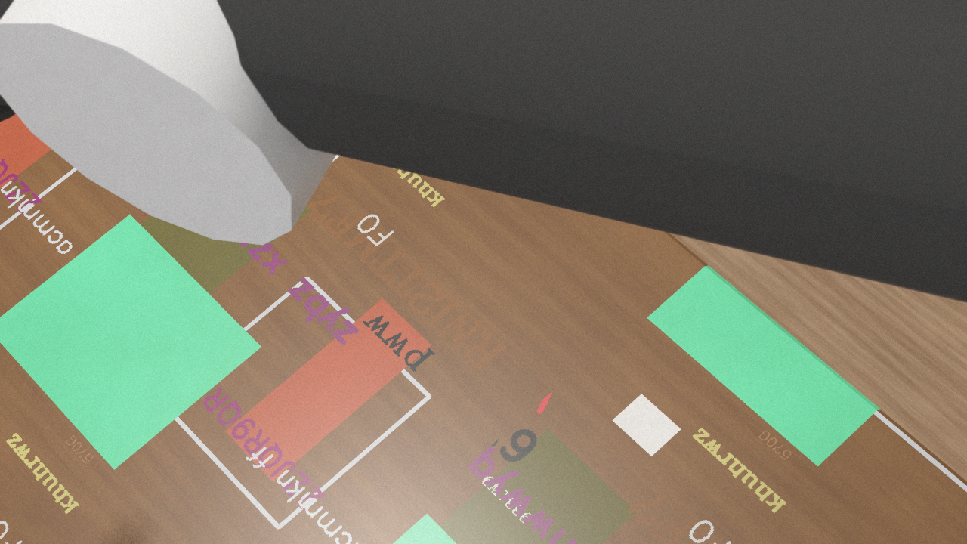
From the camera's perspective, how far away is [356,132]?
360mm

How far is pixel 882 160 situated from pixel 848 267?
0.028m

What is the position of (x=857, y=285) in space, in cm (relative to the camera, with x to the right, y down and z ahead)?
(30.2, 1.1, 152.3)

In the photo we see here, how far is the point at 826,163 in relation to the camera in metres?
0.280

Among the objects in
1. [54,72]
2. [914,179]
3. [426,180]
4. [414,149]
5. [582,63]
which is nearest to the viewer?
[914,179]

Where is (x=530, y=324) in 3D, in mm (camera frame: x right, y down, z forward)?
(19, 21, 748)

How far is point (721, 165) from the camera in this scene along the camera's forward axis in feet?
0.965

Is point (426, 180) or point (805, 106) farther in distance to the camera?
point (426, 180)

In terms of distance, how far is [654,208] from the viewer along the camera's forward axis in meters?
0.314

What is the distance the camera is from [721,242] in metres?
0.316

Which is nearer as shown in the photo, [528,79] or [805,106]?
[805,106]

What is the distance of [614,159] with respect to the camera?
0.311 metres

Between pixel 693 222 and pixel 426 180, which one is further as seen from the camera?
pixel 426 180

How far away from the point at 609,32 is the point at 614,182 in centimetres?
2.6

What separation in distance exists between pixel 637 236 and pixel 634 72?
0.462 metres

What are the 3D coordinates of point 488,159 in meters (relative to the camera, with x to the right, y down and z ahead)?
(0.001, -0.020, 0.336)

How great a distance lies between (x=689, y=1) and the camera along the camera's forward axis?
29.7 centimetres

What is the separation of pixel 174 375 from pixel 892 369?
85.3cm

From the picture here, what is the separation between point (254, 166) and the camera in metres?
0.383

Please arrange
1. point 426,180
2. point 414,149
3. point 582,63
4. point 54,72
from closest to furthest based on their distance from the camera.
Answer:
point 582,63, point 414,149, point 54,72, point 426,180

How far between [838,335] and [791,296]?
0.051 meters

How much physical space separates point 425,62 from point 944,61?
0.103 metres

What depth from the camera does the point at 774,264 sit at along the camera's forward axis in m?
1.542
